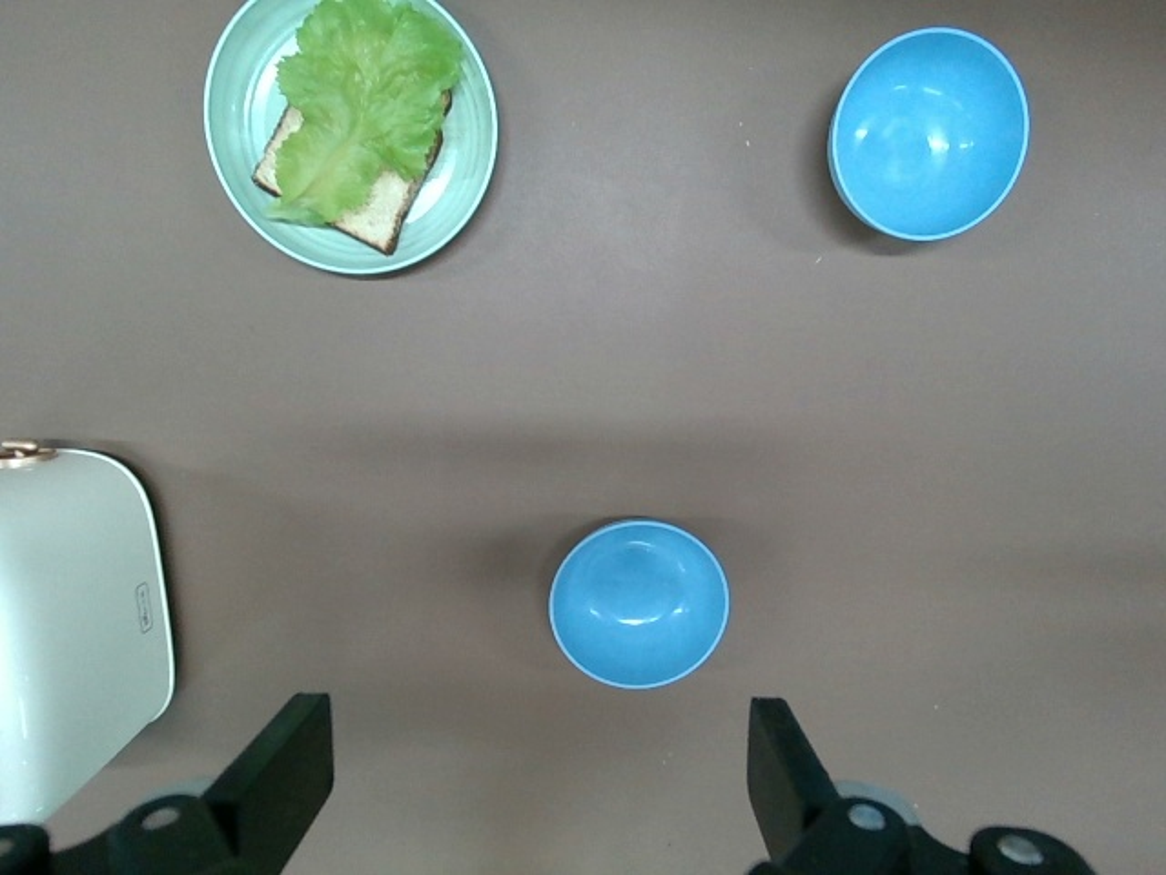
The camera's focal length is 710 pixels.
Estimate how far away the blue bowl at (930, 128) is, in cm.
49.4
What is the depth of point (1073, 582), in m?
0.588
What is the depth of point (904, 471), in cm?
56.4
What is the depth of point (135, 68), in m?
0.491
